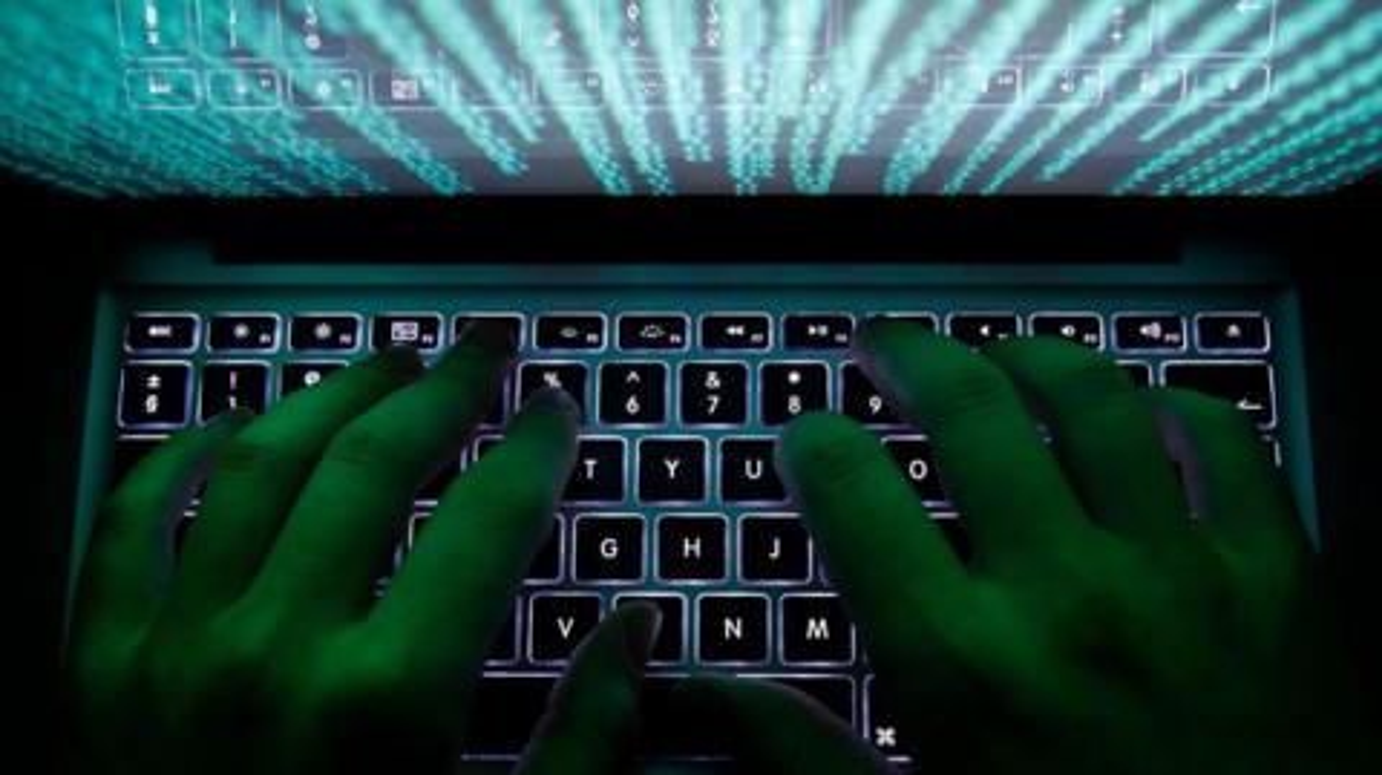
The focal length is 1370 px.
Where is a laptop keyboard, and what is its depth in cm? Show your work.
Position in the image: (666, 465)
Edges: (113, 456), (1279, 456)
Size in the image = 1279 - 113 = 1166 px
Physical size ≈ 27.2 cm
Distance from the camera = focal length × physical size / size in the image = 1370 × 27.2 / 1166 = 32.0 cm
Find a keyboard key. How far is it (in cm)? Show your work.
Position in the image: (1230, 384)
Edges: (1167, 364), (1274, 399)
Size in the image = √((1274 - 1167)² + (399 - 364)²) = 113 px
Physical size ≈ 2.6 cm
Distance from the camera = focal length × physical size / size in the image = 1370 × 2.6 / 113 = 31.5 cm
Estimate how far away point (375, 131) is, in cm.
30.9
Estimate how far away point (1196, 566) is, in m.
0.27
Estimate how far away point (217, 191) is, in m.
0.33
